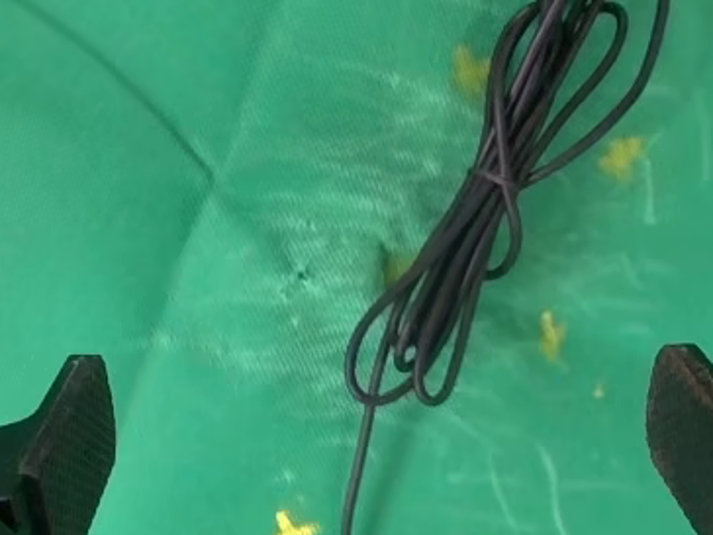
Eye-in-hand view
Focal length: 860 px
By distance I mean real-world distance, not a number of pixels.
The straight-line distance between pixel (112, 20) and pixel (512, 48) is 4.3 inches.
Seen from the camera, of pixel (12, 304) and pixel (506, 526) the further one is pixel (506, 526).
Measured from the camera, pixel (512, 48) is 9.7 inches away.
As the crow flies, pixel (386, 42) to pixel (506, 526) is 6.2 inches.
